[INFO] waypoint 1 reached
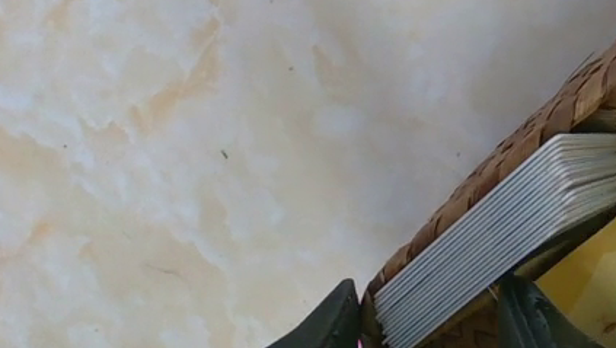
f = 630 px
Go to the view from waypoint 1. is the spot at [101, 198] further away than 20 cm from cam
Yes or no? yes
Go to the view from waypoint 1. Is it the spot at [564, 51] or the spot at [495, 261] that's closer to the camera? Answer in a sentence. The spot at [495, 261] sits closer.
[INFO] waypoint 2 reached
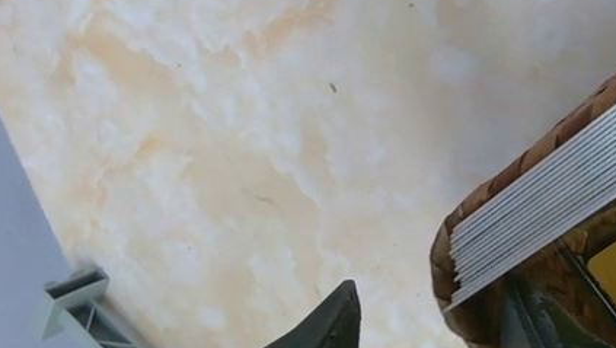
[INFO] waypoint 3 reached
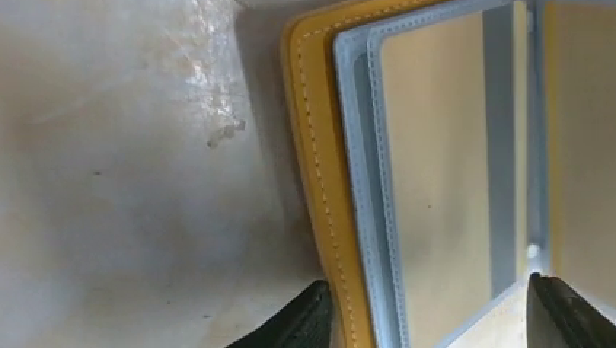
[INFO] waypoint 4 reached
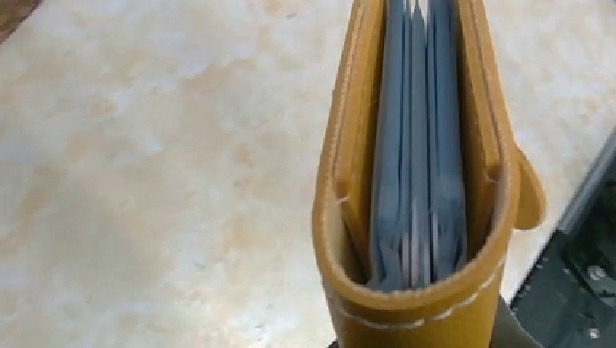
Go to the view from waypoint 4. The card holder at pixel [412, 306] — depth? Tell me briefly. Maybe 5.5 cm.
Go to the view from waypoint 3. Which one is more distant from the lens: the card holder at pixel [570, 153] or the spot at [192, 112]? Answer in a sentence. I think the card holder at pixel [570, 153].
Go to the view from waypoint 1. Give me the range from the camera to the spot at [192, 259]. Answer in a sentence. The depth is 26.9 cm.
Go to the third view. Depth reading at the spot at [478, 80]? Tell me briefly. Close to 15.3 cm.
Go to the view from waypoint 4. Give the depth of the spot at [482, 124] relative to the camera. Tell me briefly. 7.0 cm, roughly.
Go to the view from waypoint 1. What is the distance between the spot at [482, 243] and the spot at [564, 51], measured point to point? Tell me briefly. approx 8.8 cm
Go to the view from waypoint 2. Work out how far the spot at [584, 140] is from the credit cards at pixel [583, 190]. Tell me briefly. roughly 0.8 cm
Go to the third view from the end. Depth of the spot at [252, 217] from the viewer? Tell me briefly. Around 28.1 cm.
